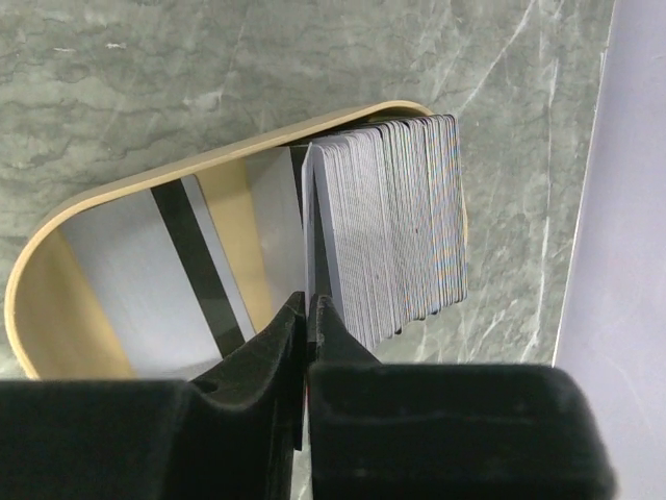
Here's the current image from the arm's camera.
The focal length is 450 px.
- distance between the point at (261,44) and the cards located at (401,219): 100 millimetres
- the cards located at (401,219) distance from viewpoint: 183 millimetres
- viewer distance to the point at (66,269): 170 millimetres
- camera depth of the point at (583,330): 419 millimetres
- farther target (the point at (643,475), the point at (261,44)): The point at (643,475)
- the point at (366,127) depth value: 177 millimetres
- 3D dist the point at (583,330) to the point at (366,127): 348 millimetres
